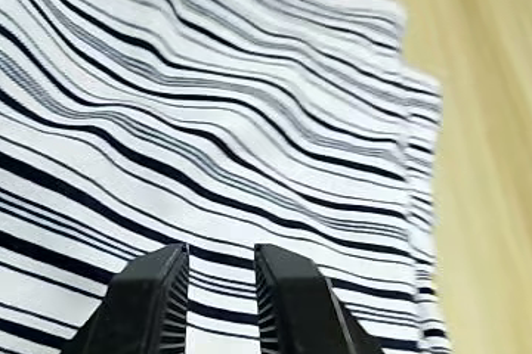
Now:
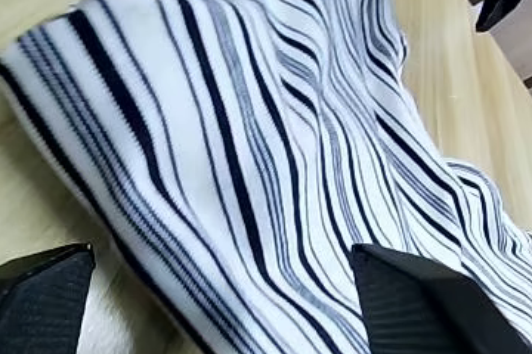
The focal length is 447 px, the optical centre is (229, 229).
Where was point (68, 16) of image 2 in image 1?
out of view
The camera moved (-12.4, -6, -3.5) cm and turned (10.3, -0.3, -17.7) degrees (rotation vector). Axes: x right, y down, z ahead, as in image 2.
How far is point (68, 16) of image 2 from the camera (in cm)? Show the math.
Match in image 1: out of view, so can't triangulate
Estimated depth ≈ 10.4 cm
